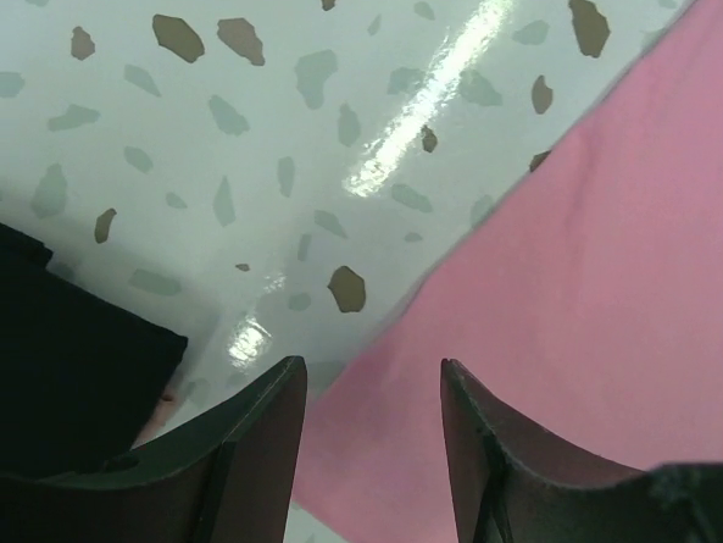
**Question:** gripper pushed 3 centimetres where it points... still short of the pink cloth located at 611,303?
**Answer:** yep

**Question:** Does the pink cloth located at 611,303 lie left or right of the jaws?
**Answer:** right

